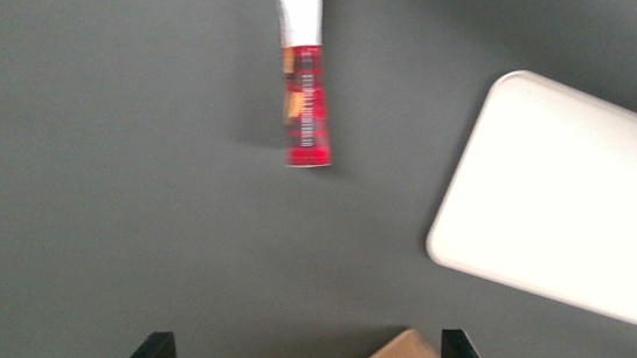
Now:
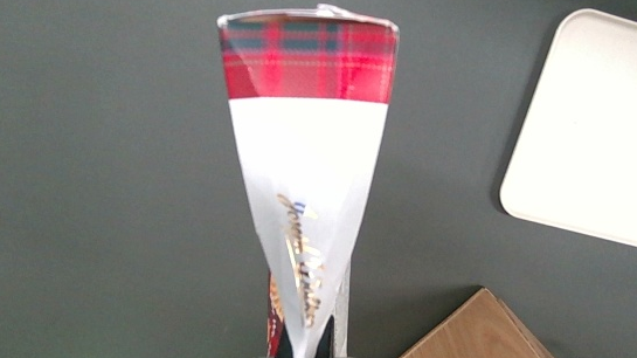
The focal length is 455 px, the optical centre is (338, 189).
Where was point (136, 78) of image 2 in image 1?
[69, 101]
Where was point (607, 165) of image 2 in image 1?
[532, 221]
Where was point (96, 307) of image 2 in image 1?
[14, 325]
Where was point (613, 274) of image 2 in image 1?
[533, 324]
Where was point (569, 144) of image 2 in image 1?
[498, 198]
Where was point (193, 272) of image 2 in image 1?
[118, 296]
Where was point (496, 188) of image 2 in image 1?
[425, 235]
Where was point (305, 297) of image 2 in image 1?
moved
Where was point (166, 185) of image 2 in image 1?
[95, 209]
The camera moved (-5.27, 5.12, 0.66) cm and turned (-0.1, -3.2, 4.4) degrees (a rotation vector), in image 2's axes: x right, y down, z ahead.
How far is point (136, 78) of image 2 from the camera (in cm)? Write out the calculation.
Same point in image 1: (69, 101)
Lens distortion: small
Corrected for the turn = (69, 101) rotated by (0.1, 3.2, -4.4) degrees = (96, 122)
Parallax in y = 122 − 78 = 44 px
Pixels from centre = 122 − 189 = -67 px
Depth = (focal length × move down − pixels from centre × move ahead) ÷ parallax = (455 × 5.12 − (-67) × 0.66) ÷ 44 = (2329.6 − (-44.22)) ÷ 44 = 2373.82 ÷ 44 = 54.0 cm
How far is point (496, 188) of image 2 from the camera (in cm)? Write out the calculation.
Same point in image 1: (425, 235)
Lens distortion: small
Corrected for the turn = (425, 235) rotated by (0.1, 3.2, -4.4) degrees = (455, 227)
Parallax in x = 455 − 496 = -41 px
Pixels from centre = 455 − 338 = 117 px
Depth = (focal length × move right − pixels from centre × move ahead) ÷ parallax = (455 × (-5.27) − 117 × 0.66) ÷ (-41) = (-2397.85 − 77.22) ÷ (-41) = -2475.07 ÷ (-41) = 60.4 cm
